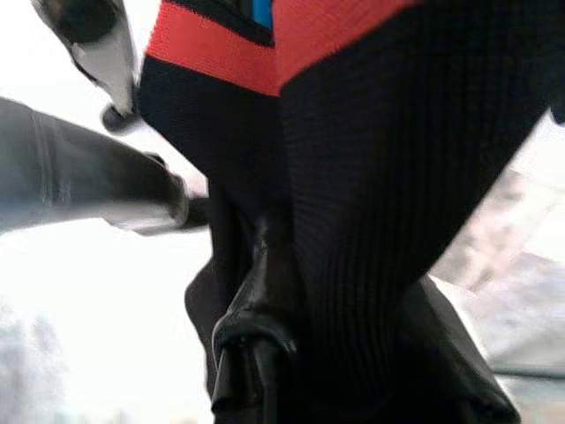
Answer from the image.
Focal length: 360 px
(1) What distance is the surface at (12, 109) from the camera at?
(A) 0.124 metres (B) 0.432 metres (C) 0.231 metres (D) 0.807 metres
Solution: C
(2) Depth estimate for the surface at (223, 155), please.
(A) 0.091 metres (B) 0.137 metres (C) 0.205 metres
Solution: A
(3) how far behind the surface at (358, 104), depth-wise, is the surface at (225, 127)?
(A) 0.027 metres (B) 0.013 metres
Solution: A
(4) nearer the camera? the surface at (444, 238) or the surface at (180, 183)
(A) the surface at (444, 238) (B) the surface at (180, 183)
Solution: A
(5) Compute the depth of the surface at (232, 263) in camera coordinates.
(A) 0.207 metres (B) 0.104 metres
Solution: B
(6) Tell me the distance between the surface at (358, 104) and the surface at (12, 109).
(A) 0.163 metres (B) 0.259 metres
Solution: B
